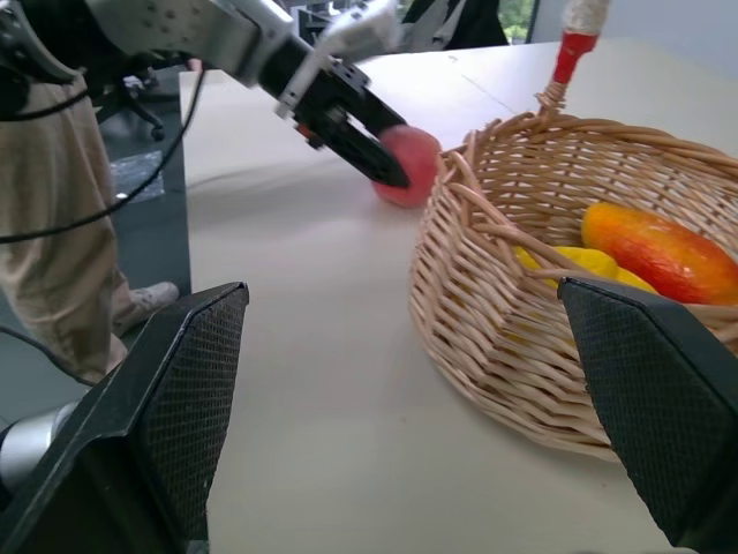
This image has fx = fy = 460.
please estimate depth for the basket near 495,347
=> approx. 20 cm
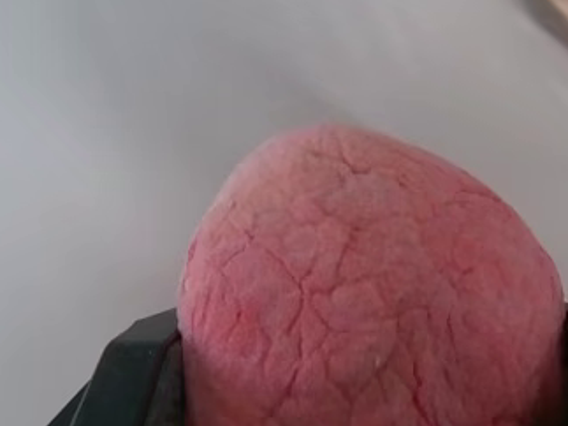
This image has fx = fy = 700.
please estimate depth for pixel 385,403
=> approx. 7 cm
